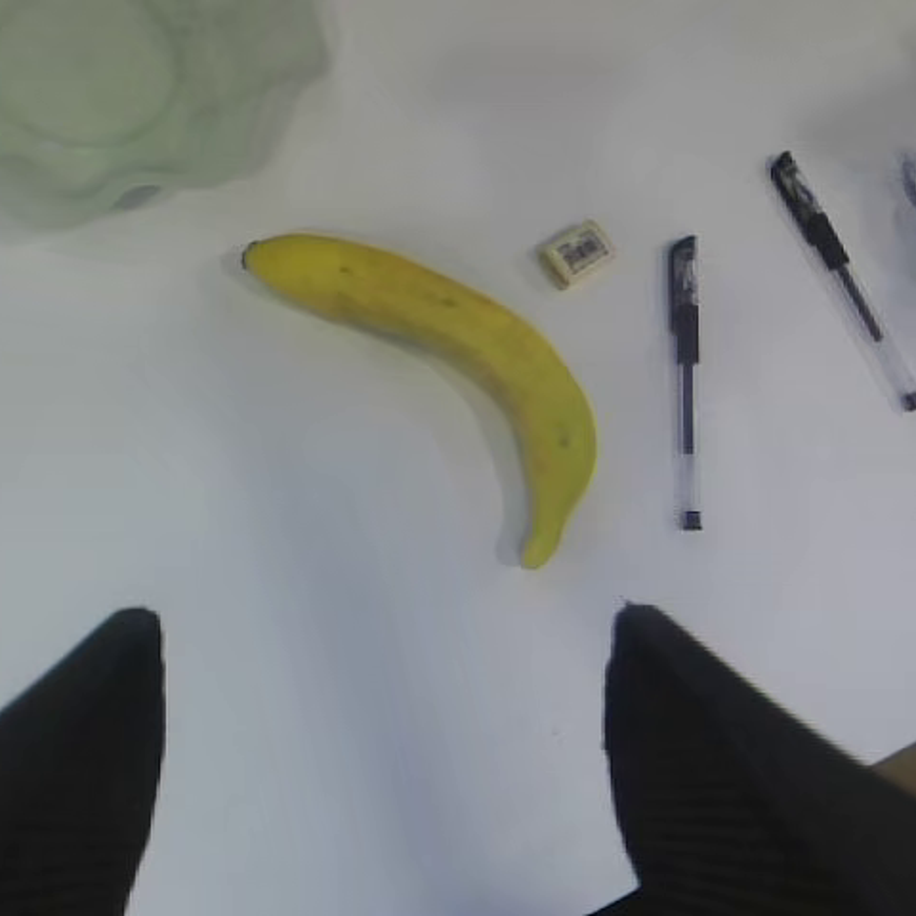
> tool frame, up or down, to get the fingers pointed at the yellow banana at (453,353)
In gripper coordinates, pointing straight at the yellow banana at (453,353) requires the gripper to move down.
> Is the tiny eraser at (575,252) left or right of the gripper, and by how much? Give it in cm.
9.5 cm to the right, approximately.
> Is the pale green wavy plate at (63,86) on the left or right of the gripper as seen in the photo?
It's left for the pale green wavy plate at (63,86).
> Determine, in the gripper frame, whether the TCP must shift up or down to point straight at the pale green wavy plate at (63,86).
To aim directly at the pale green wavy plate at (63,86), the end effector must shift, in its own frame, up.
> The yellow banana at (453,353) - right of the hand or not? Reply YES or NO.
YES
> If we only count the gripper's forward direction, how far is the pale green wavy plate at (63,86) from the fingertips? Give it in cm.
38.3 cm.
